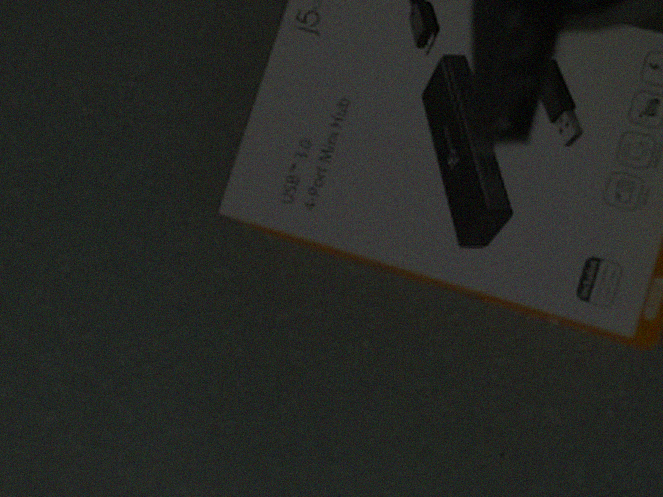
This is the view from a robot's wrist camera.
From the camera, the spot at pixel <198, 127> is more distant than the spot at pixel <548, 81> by 8.2 centimetres.
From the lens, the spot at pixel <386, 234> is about 46.0 centimetres away.
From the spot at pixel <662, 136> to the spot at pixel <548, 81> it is 5.2 centimetres.
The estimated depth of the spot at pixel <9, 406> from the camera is 53.6 centimetres.
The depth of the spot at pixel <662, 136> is 44.0 centimetres.
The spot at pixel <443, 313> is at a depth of 49.5 centimetres.
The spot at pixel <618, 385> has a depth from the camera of 47.4 centimetres.
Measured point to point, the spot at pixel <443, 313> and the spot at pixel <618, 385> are 8.3 centimetres apart.
